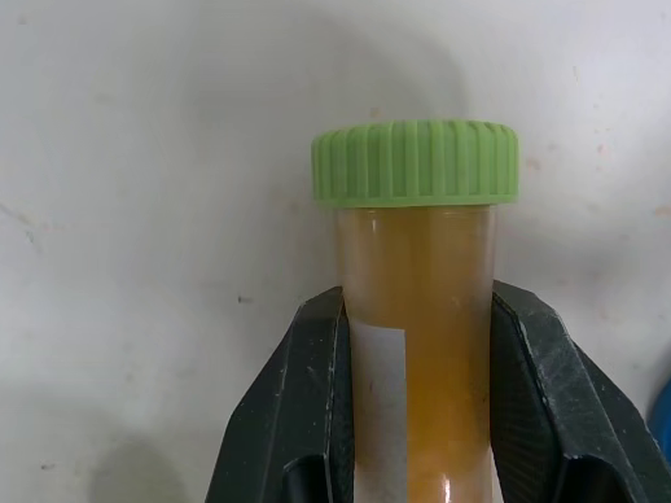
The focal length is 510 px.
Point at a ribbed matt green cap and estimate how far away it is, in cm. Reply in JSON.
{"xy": [407, 162], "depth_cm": 7.0}
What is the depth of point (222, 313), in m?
0.104
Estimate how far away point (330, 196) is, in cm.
7.6
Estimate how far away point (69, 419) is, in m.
0.108
